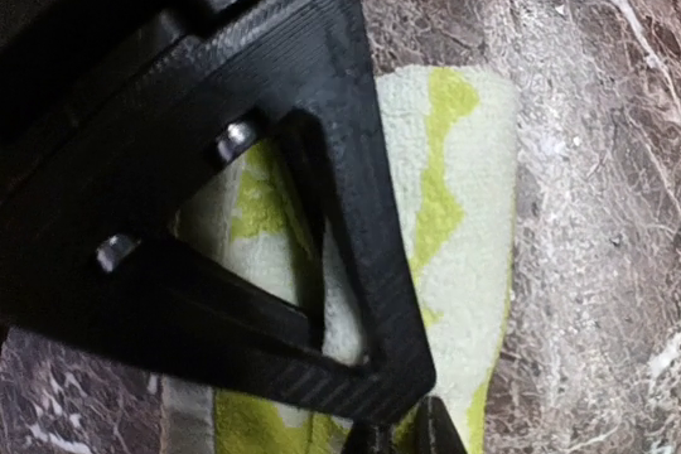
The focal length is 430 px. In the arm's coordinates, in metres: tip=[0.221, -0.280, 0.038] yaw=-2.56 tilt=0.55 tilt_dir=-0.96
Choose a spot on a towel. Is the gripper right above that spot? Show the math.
Towel: at (447, 116)
Spot straight below the gripper: (403, 416)
Error right in the picture ≈ 0.009 m
Error up in the picture ≈ 0.065 m
Picture right, in the arm's axes = (cos(yaw), sin(yaw)) = (cos(-2.56), sin(-2.56)) = (-0.836, -0.549)
Picture up, in the arm's axes = (-sin(yaw), cos(yaw)) = (0.549, -0.836)
Move = error right * picture right + error up * picture up = 0.009 * (-0.836, -0.549) + 0.065 * (0.549, -0.836) = (0.028, -0.059) m
Target = tip + move = (0.221, -0.280) + (0.028, -0.059) = (0.249, -0.339) m
Length of the move = sqrt(0.028^2 + (-0.059)^2) = 0.065 m
Lined up (within 0.02 m)? 0.065 >= 0.02, so no
